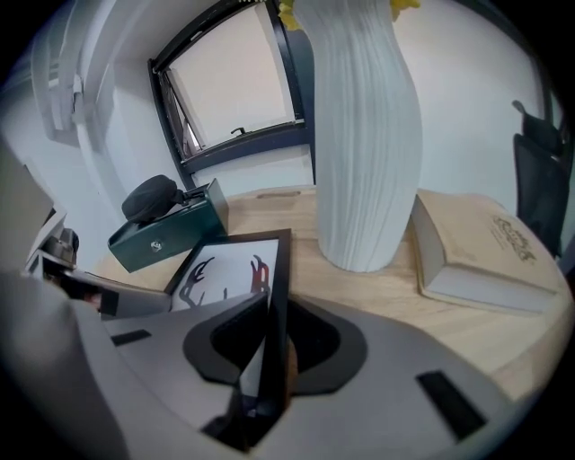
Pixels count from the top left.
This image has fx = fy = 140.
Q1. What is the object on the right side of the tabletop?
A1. A thick beige book

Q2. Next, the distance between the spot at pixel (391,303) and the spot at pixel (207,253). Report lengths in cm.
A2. Approximately 20.7 cm.

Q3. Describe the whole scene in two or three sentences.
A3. A wrist camera looks across a light wooden table in a room with white walls and a dark-framed window. On the table are a tall white vase, a thick beige book, a dark-framed picture and a dark green box with a black item on top. The gripper's grey and black fingers fill the bottom of the view, and a black chair stands in the background.

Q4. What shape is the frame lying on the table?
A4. The frame is rectangular.

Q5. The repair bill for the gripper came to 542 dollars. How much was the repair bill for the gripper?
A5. 542 dollars

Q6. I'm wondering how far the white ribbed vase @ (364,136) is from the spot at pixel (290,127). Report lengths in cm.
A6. Approximately 56.6 cm.

